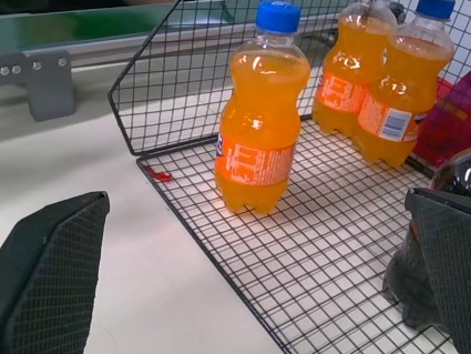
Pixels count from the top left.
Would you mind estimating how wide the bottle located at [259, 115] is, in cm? It measures about 5.2 cm.
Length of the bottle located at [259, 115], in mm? About 161 mm, I think.
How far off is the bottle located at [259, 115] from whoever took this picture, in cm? 31.3 cm, roughly.
